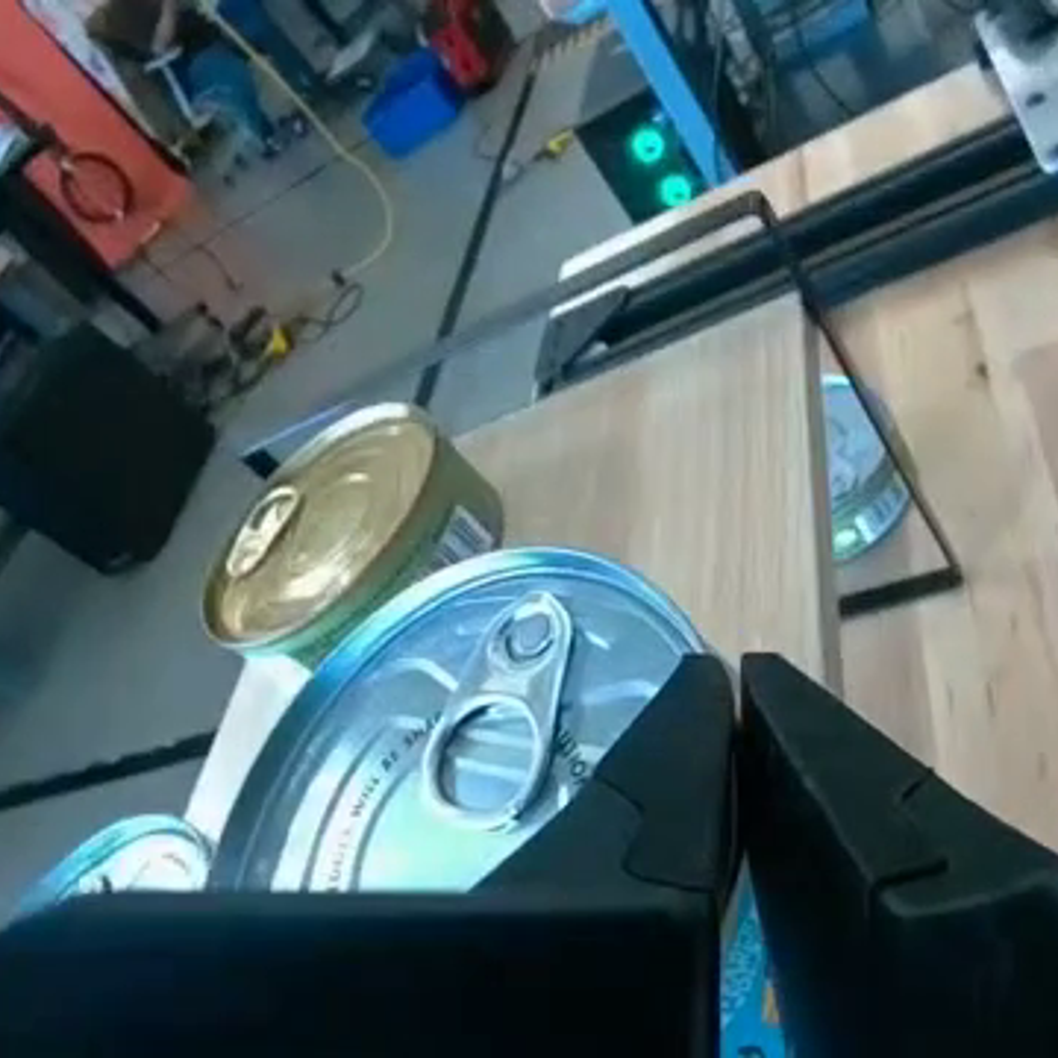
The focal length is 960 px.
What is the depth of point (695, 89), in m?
1.471
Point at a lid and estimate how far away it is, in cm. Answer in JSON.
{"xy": [145, 853], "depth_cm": 21.0}
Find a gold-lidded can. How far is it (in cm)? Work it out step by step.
Pixel: (371, 512)
Endpoints: (206, 623), (461, 453)
Size in pixels = √((461 − 206)² + (623 − 453)²) = 306 px
Real size ≈ 8.7 cm
Depth = focal length × real size / size in pixels = 960 × 8.7 / 306 = 27.3 cm
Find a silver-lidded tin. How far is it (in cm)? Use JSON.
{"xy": [868, 489], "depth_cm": 37.4}
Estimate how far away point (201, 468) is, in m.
3.289
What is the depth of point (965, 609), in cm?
35.2
